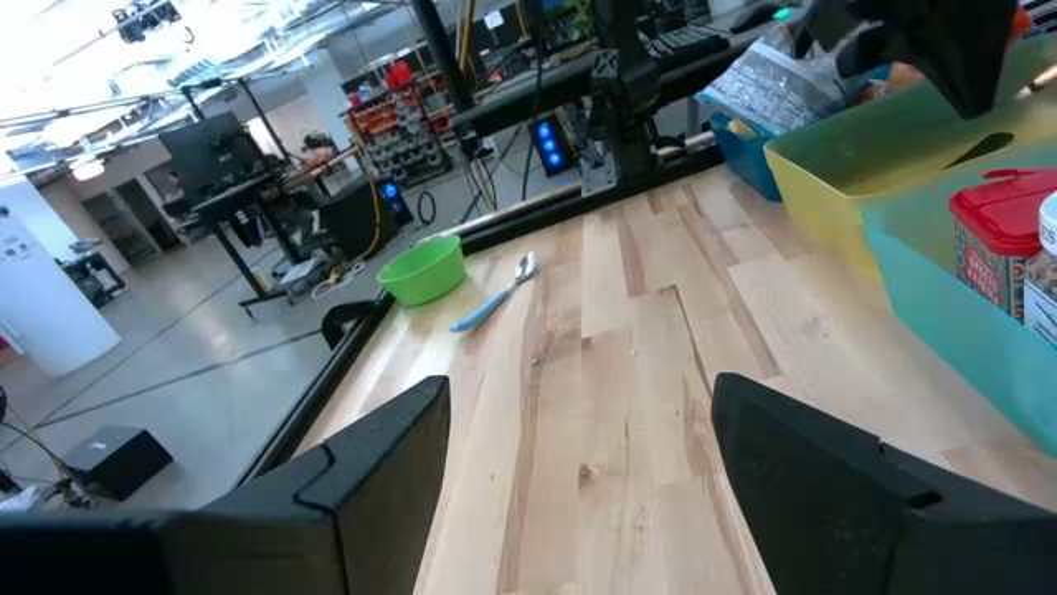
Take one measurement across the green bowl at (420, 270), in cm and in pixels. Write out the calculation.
True size ≈ 10.5 cm
Edges: (390, 291), (461, 253)
Apparent size = √((461 − 390)² + (291 − 253)²) = 81 px
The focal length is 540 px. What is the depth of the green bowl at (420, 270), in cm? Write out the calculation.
Distance from the camera = focal length × true size / apparent size = 540 × 10.5 / 81 = 70.0 cm
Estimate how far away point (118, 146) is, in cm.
478.1
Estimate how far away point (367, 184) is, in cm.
446.8
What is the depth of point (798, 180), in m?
0.436
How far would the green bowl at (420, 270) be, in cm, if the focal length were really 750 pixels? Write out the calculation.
Distance from the camera = focal length × true size / apparent size = 750 × 10.5 / 81 = 97.2 cm
